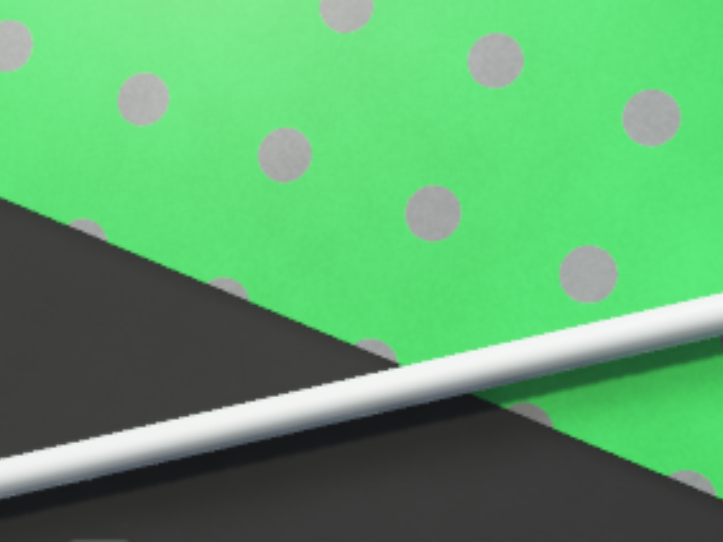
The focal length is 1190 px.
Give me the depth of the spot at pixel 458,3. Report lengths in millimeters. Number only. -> 165
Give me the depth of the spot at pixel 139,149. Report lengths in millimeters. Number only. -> 173
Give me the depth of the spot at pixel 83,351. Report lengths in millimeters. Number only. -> 172
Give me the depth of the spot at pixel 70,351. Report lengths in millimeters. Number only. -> 172
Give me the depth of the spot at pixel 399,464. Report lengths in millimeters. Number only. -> 161
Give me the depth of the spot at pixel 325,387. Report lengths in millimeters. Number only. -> 160
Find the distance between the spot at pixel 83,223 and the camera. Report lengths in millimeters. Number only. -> 173
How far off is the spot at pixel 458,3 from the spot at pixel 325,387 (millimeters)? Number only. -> 56
